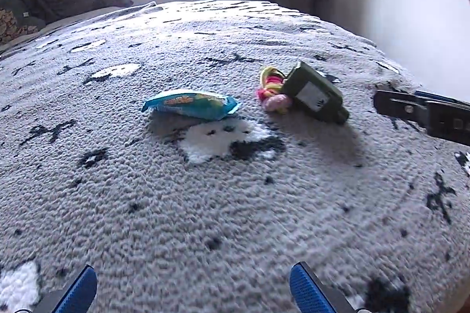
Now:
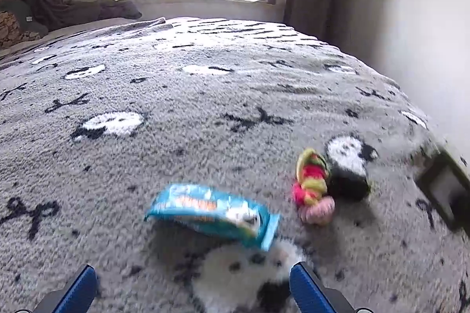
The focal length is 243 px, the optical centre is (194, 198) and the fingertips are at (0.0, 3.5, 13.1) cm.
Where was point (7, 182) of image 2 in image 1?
[28, 120]
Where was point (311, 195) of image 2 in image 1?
[271, 92]
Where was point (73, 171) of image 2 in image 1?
[86, 101]
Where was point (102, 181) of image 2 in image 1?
[110, 101]
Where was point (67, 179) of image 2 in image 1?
[81, 106]
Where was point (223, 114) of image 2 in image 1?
[204, 58]
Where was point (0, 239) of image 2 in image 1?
[24, 151]
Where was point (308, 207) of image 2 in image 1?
[268, 98]
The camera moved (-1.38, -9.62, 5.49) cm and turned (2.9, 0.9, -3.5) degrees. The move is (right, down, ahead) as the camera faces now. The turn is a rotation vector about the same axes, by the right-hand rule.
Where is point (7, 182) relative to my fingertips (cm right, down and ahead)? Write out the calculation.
Same point in image 1: (28, 120)
Lens distortion: too large to triangulate
Depth ≈ 22.4 cm
Right of the camera ≈ -22.3 cm
Down from the camera ≈ -1.8 cm
Offset = (right, down, depth) - fingertips = (-22.3, -1.8, 22.4) - (0.0, 3.5, 13.1) = (-22.3, -5.3, 9.3) cm
Is that point where the fingertips would close? no
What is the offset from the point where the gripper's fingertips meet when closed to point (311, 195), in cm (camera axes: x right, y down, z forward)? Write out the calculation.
Same point in image 1: (271, 92)
Lens distortion: too large to triangulate
Depth ≈ 18.8 cm
Right of the camera ≈ 9.9 cm
Down from the camera ≈ -0.2 cm
Offset = (right, down, depth) - fingertips = (9.9, -0.2, 18.8) - (0.0, 3.5, 13.1) = (9.9, -3.7, 5.7) cm
Is that point where the fingertips would close? no
